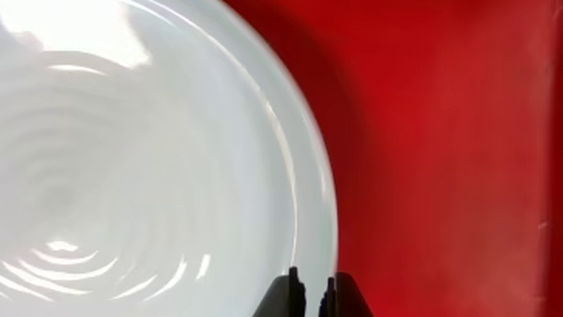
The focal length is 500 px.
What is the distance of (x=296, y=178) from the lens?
181mm

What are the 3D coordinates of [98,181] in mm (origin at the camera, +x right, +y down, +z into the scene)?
(-63, 8, 180)

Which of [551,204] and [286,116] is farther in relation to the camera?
[551,204]

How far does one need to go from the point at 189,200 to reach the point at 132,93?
42mm

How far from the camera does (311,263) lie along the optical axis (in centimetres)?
19.1

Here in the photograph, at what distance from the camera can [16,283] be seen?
0.19 metres

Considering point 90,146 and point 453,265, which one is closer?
point 90,146

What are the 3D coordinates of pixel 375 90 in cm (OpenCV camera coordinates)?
(3.4, -2.5, 18.0)

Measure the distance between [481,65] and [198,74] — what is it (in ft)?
0.34

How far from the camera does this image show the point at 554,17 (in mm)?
177

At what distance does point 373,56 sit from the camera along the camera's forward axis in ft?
0.58

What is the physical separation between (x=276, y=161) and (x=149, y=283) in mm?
65

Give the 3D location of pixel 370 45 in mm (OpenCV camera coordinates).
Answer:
(32, -40, 176)

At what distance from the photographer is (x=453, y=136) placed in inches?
7.35

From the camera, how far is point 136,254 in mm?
187

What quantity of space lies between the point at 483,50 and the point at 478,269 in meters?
0.09

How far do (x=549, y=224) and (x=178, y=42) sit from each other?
0.16 metres

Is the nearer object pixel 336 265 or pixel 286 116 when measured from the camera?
pixel 286 116

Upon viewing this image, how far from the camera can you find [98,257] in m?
0.19

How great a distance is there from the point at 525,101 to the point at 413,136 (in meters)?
0.04

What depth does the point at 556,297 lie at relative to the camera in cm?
20.3
